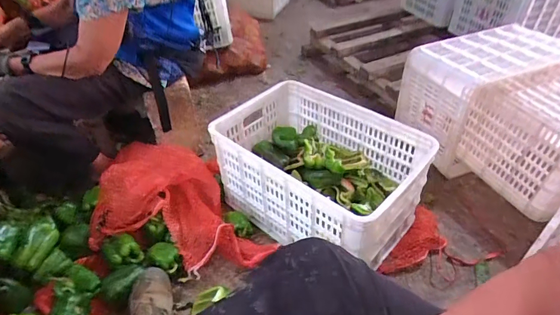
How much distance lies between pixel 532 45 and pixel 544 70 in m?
0.090

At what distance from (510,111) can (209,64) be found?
3.658 feet

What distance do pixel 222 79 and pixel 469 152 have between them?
1.077 m

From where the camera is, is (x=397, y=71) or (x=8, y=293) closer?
(x=8, y=293)

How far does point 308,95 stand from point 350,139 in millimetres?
183

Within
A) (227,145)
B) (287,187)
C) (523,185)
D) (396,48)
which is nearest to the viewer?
(287,187)

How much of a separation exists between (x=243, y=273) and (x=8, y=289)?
22.70 inches

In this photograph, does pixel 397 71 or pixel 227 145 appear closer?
pixel 227 145

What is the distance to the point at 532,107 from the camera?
937 millimetres

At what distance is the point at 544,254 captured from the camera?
1.159 feet

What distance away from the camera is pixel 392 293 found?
534 mm

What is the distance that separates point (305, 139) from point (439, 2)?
3.317ft

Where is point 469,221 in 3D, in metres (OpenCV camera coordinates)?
(0.533, 0.179, 1.016)

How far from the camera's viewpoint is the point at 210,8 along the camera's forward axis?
1.532m

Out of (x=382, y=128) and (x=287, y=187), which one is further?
(x=382, y=128)

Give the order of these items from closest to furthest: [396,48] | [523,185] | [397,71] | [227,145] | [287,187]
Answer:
[287,187]
[227,145]
[523,185]
[397,71]
[396,48]

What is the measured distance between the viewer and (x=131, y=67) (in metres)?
1.027

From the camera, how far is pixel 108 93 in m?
1.076

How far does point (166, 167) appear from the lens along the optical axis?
3.617 ft

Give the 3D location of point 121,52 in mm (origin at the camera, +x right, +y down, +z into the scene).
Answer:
(-431, -285, 983)

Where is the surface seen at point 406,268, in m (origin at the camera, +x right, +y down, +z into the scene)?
(0.324, 0.284, 0.924)

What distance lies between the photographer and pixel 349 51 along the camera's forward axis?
5.175 feet

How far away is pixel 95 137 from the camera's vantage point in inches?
49.80
